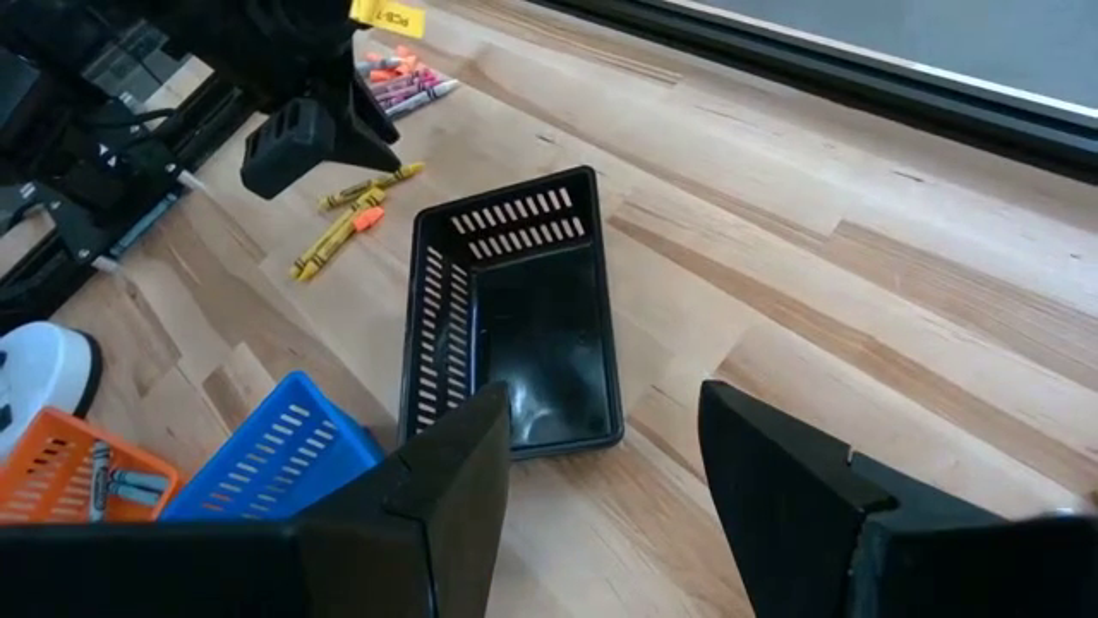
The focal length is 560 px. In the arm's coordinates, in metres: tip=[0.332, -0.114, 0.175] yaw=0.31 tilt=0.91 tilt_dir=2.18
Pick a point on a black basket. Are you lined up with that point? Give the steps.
Black basket: pixel (508, 294)
Where the gripper would land, going straight down: (721, 522)
Error right in the image ≈ -0.111 m
Error up in the image ≈ 0.141 m
Image right, in the arm's axes = (cos(yaw), sin(yaw)) = (cos(0.31), sin(0.31)) = (0.952, 0.305)
Image up, in the arm's axes = (-sin(yaw), cos(yaw)) = (-0.305, 0.952)
Move = error right * image right + error up * image up = -0.111 * (0.952, 0.305) + 0.141 * (-0.305, 0.952) = (-0.149, 0.100) m
Target = tip + move = (0.332, -0.114) + (-0.149, 0.100) = (0.183, -0.014) m
Distance to move = sqrt((-0.149)^2 + 0.100^2) = 0.179 m
Lined up (within 0.02 m)? 0.179 >= 0.02, so no
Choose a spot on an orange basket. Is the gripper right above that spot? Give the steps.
Orange basket: pixel (47, 469)
Where the gripper would land, going straight down: (721, 522)
Error right in the image ≈ -0.427 m
Error up in the image ≈ 0.046 m
Image right, in the arm's axes = (cos(yaw), sin(yaw)) = (cos(0.31), sin(0.31)) = (0.952, 0.305)
Image up, in the arm's axes = (-sin(yaw), cos(yaw)) = (-0.305, 0.952)
Move = error right * image right + error up * image up = -0.427 * (0.952, 0.305) + 0.046 * (-0.305, 0.952) = (-0.421, -0.086) m
Target = tip + move = (0.332, -0.114) + (-0.421, -0.086) = (-0.089, -0.200) m
Distance to move = sqrt((-0.421)^2 + (-0.086)^2) = 0.430 m
Lined up (within 0.02 m)? 0.430 >= 0.02, so no
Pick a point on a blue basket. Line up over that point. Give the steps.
Blue basket: pixel (299, 448)
Where the gripper would land, going straight down: (721, 522)
Error right in the image ≈ -0.236 m
Error up in the image ≈ 0.048 m
Image right, in the arm's axes = (cos(yaw), sin(yaw)) = (cos(0.31), sin(0.31)) = (0.952, 0.305)
Image up, in the arm's axes = (-sin(yaw), cos(yaw)) = (-0.305, 0.952)
Move = error right * image right + error up * image up = -0.236 * (0.952, 0.305) + 0.048 * (-0.305, 0.952) = (-0.239, -0.026) m
Target = tip + move = (0.332, -0.114) + (-0.239, -0.026) = (0.093, -0.140) m
Distance to move = sqrt((-0.239)^2 + (-0.026)^2) = 0.240 m
Lined up before the move (within 0.02 m)? 0.240 >= 0.02, so no
